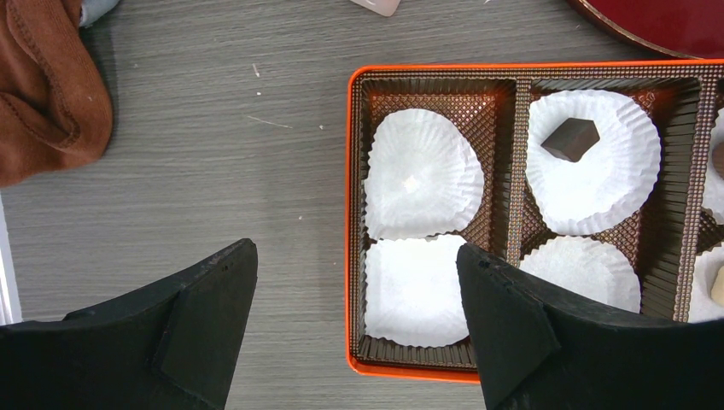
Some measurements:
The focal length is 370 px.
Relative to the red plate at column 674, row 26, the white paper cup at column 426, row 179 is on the left in the image.
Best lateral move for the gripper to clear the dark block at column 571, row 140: left.
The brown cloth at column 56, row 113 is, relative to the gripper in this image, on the left.
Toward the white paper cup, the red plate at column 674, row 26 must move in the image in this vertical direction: down.
